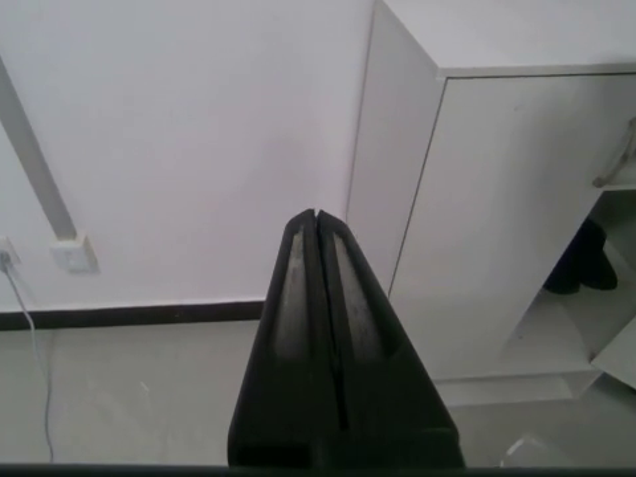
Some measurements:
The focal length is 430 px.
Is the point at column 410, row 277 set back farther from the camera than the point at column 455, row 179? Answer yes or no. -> yes
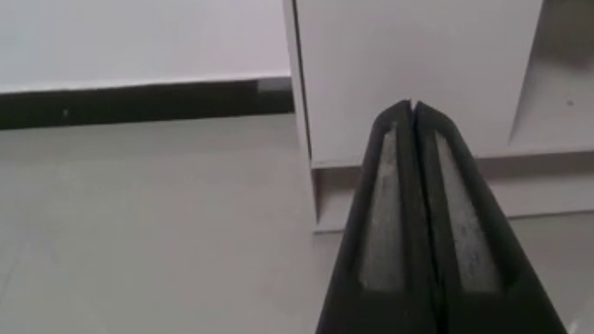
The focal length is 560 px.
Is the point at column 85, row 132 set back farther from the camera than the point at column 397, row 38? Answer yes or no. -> yes
